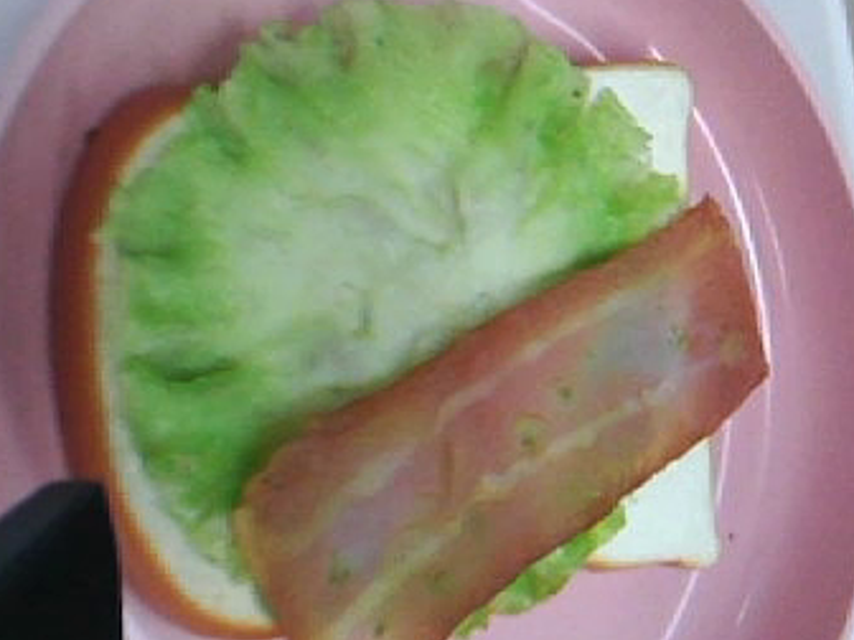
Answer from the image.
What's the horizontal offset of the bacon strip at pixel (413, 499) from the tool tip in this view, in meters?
left: 0.012 m

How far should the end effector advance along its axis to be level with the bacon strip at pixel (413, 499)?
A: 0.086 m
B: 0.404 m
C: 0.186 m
A

